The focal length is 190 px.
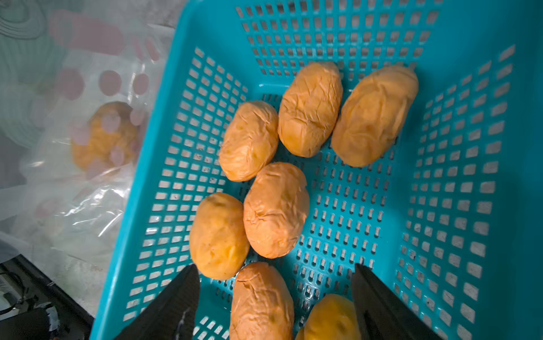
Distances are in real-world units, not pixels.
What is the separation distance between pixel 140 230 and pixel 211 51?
7.22 inches

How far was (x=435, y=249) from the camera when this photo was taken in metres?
0.133

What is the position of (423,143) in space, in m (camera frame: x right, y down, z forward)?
(0.135, -0.021, 0.175)

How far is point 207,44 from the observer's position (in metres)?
0.202

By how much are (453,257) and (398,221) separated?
72mm

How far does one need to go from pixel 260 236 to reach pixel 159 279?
0.399ft

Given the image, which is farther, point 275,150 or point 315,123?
point 275,150

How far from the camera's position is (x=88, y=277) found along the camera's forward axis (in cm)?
32.7

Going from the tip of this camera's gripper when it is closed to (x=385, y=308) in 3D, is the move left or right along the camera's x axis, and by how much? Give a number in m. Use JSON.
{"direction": "right", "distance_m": 0.035}

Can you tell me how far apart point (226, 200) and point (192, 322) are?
0.116 m

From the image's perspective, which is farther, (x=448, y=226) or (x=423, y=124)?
(x=423, y=124)

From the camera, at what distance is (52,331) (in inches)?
12.05

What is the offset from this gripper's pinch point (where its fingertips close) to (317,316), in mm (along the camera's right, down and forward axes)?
(34, 66, 67)

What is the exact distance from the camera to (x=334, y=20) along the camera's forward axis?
0.170 metres

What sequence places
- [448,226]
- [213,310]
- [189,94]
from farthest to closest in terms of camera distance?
[213,310]
[189,94]
[448,226]

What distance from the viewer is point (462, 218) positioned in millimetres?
115

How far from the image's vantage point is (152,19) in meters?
0.373

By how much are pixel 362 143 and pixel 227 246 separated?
0.521ft

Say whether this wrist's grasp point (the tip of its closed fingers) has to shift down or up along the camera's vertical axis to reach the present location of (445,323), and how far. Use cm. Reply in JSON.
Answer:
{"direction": "down", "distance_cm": 3.5}

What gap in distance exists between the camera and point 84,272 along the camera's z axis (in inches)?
13.07

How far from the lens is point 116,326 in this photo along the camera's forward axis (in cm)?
17.3

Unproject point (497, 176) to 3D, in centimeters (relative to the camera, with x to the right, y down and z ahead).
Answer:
(11.5, 0.4, 9.8)

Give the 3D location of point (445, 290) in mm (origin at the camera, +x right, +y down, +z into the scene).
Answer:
(104, 70, 118)

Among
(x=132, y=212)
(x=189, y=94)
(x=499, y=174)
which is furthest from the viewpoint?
(x=189, y=94)

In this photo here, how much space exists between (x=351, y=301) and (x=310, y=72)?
0.591 feet

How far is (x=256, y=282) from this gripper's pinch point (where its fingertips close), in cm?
10.0

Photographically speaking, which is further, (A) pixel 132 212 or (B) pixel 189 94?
(B) pixel 189 94
